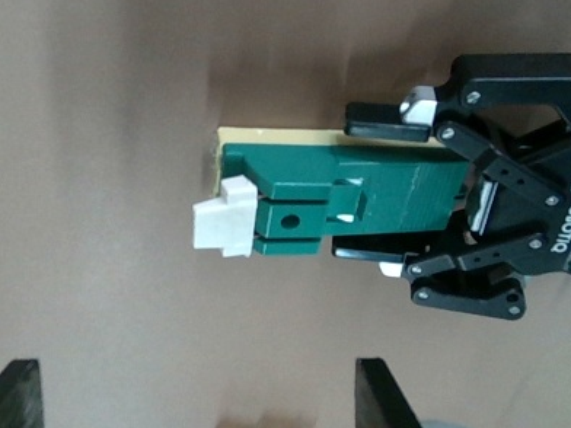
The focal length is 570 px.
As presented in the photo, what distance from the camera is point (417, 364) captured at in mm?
418

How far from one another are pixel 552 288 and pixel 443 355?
0.283 ft

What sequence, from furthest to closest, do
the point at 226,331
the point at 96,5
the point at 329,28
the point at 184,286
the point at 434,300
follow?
the point at 226,331 > the point at 184,286 > the point at 434,300 > the point at 329,28 > the point at 96,5

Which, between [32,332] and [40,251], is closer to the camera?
[40,251]

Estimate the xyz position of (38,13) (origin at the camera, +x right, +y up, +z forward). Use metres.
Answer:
(-0.103, 0.084, 0.222)

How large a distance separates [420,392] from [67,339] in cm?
25.9

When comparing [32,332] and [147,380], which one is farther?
[147,380]

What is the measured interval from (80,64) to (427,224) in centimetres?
18.4

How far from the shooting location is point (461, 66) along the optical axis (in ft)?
0.752

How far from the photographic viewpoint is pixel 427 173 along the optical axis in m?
0.273

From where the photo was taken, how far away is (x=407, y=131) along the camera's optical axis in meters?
0.236

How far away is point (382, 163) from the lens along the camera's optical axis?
264 millimetres

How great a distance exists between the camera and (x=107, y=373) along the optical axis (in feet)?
1.204

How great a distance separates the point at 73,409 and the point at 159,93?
0.247 m

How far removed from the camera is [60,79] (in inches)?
9.46

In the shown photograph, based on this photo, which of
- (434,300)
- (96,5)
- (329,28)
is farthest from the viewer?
(434,300)

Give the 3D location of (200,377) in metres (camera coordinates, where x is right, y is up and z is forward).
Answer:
(-0.058, -0.110, 0.385)

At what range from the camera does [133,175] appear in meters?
0.278

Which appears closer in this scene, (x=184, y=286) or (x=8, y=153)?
(x=8, y=153)

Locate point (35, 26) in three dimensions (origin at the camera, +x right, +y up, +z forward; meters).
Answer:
(-0.106, 0.079, 0.225)

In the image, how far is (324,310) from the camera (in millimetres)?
365

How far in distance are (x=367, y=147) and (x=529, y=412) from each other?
12.96 inches

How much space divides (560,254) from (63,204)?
0.773 feet
